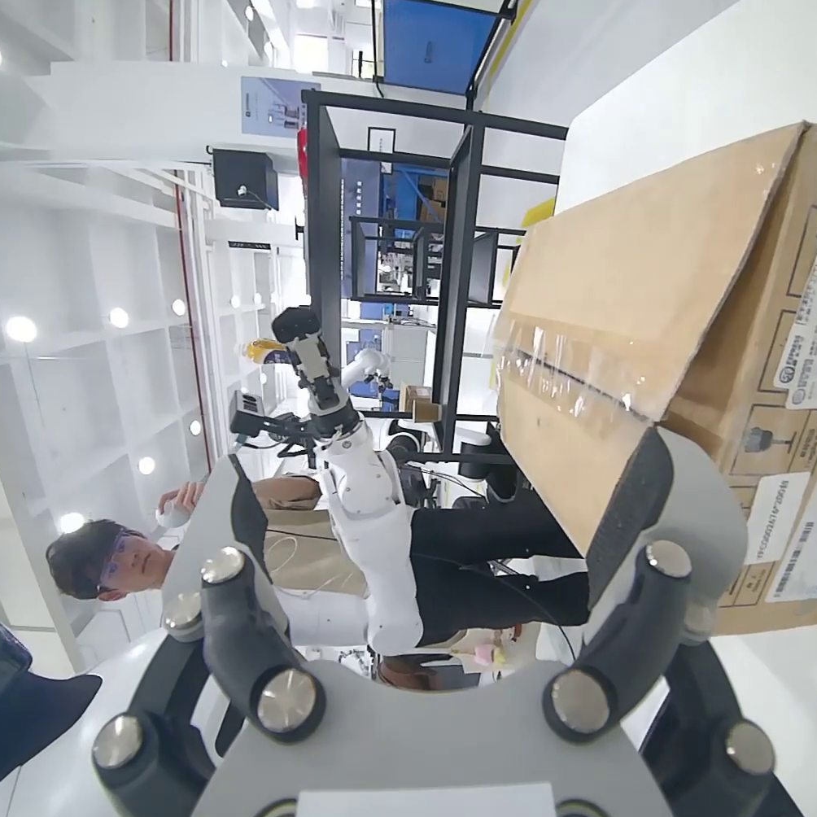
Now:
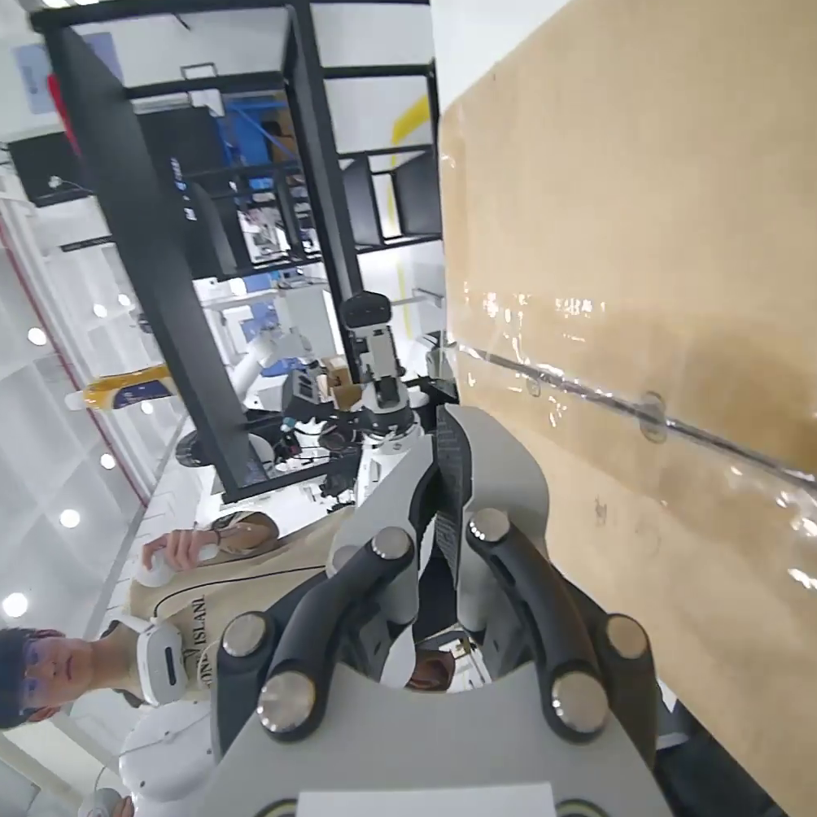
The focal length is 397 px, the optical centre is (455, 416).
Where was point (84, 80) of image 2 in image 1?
[324, 142]
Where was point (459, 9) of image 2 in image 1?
[581, 155]
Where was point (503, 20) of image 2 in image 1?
[604, 171]
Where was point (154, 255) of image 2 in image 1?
[327, 266]
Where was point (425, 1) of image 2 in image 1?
[562, 138]
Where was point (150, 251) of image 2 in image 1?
[325, 262]
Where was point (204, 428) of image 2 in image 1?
hidden
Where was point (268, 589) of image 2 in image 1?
[316, 537]
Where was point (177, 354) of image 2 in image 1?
hidden
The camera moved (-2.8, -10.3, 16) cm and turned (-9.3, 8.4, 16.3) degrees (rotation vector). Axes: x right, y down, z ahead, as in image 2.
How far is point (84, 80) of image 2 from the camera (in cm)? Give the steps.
Same point in image 1: (324, 142)
Lens distortion: too large to triangulate
Depth by eye ≈ 50.6 cm
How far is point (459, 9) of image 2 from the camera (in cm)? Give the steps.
Same point in image 1: (581, 155)
Lens distortion: too large to triangulate
Depth by eye ≈ 41.1 cm
